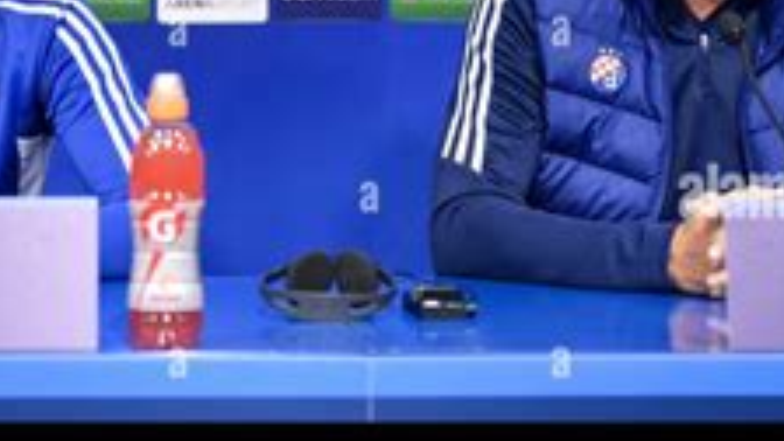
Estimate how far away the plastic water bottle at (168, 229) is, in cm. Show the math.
Endpoints: (169, 73), (164, 351)
Real span ≈ 25.3 cm
Apparent span = √((169 − 164)² + (351 − 73)²) = 278 px
Focal length ≈ 2290 px
Distance from the camera = focal length × real span / apparent span = 2290 × 25.3 / 278 = 208.4 cm
